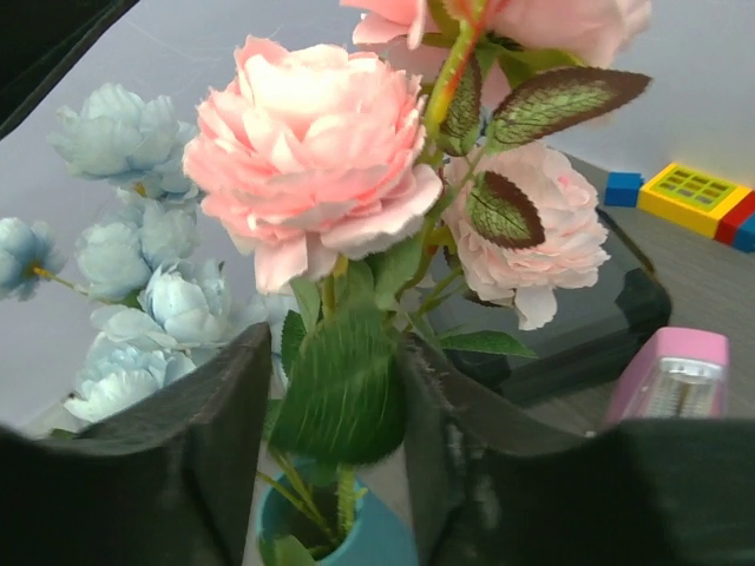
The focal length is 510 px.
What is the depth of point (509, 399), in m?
0.507
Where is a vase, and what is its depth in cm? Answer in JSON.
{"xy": [378, 543], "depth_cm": 33.0}
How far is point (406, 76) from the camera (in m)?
0.128
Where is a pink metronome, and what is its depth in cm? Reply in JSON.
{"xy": [674, 377], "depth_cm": 32.6}
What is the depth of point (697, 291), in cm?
56.4
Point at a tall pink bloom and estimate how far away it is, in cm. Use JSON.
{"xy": [306, 146], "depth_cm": 12.1}
